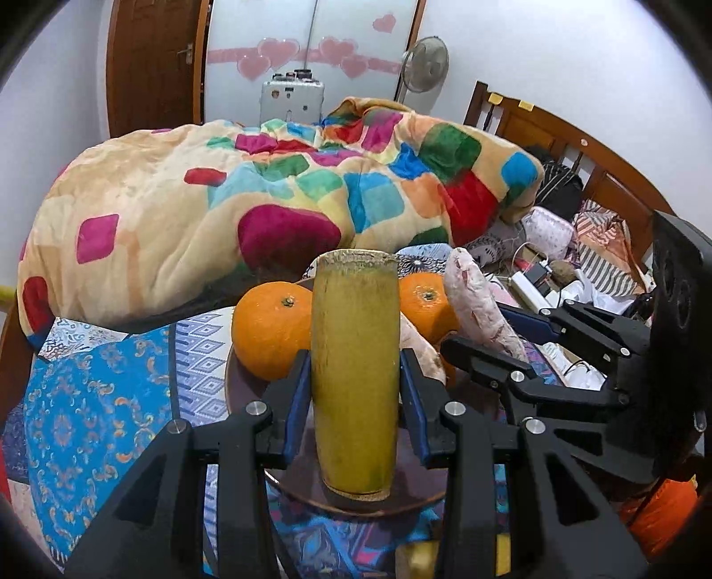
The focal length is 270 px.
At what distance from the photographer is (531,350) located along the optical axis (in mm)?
229

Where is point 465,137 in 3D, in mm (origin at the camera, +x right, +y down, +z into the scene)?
(258, -356, 546)

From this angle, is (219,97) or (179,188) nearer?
(179,188)

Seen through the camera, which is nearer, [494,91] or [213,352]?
[213,352]

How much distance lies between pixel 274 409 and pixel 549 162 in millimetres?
1257

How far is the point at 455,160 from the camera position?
568 millimetres

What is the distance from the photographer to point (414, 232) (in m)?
0.49

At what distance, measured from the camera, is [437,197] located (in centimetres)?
52.6

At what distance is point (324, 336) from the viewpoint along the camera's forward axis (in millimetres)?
100

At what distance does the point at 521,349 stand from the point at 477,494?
0.10 m

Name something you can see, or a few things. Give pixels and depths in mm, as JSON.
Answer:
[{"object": "brown plate", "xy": [249, 392], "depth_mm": 159}, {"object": "yellow-green stalk", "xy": [355, 370], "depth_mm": 96}]

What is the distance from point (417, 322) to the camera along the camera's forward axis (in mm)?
185

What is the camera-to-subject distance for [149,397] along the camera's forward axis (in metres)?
0.15

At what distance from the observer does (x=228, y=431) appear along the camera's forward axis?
0.209 feet

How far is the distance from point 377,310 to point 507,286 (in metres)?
0.65

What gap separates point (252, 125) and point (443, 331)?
6.366 ft

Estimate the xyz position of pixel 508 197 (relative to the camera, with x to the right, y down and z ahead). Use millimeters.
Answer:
(333, -197, 514)

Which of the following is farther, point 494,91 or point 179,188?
point 494,91
